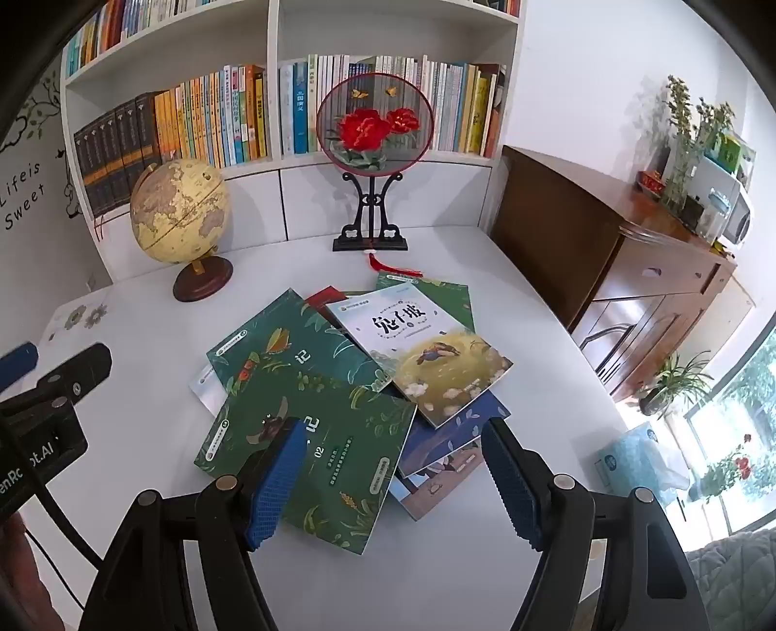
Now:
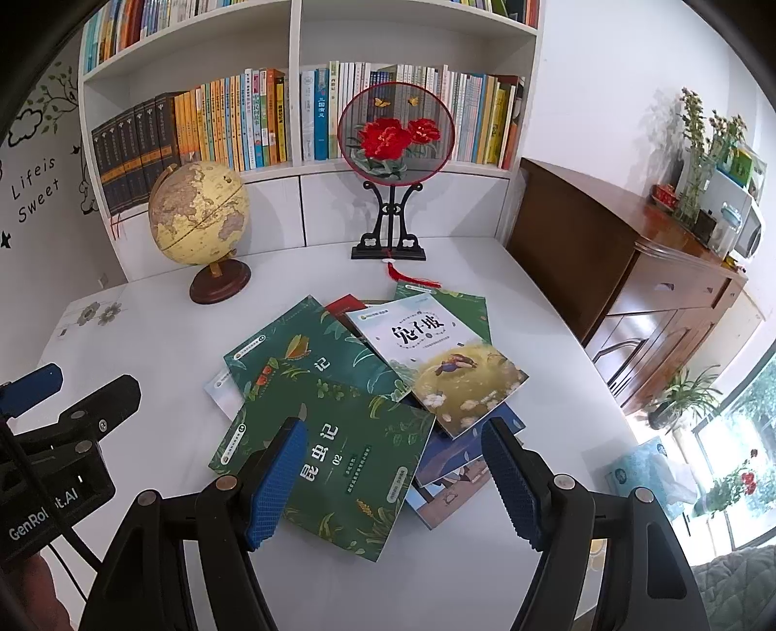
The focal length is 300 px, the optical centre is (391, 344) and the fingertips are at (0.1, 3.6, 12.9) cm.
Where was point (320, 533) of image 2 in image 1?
[305, 526]
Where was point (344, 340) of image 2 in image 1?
[324, 331]
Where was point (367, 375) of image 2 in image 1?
[348, 366]
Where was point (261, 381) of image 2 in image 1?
[243, 376]
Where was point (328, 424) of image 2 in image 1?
[309, 416]
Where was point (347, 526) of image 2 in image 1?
[331, 519]
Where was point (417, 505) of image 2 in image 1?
[401, 495]
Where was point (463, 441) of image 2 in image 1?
[447, 430]
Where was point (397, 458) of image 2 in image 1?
[379, 449]
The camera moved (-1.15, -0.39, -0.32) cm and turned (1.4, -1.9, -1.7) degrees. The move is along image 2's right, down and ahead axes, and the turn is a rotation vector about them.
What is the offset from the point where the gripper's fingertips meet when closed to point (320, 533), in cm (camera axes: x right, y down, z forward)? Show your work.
Same point in image 1: (305, 526)
Lens distortion: too large to triangulate
Depth: about 23.9 cm
Right of the camera: about -6.8 cm
Down from the camera: about 18.0 cm
Offset = (right, down, depth) - fingertips = (-6.8, 18.0, 23.9) - (0.1, 3.6, 12.9) = (-6.9, 14.4, 11.0) cm
Between the fingers? no
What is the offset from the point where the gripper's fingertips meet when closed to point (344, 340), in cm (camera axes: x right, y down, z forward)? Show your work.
Same point in image 1: (324, 331)
Lens distortion: small
Corrected for the turn = (324, 331) rotated by (-1.4, 1.9, 1.7) degrees = (335, 337)
Shift in x = 335 - 344 = -9 px, too small to triangulate
Depth: about 37.3 cm
Right of the camera = (x - centre x) * depth / focal length = (344 - 391) * 37.3 / 300 = -5.8 cm
Down from the camera = (y - centre y) * depth / focal length = (340 - 344) * 37.3 / 300 = -0.5 cm
Offset = (right, down, depth) - fingertips = (-5.8, -0.5, 37.3) - (0.1, 3.6, 12.9) = (-5.9, -4.1, 24.4) cm
Between the fingers? no
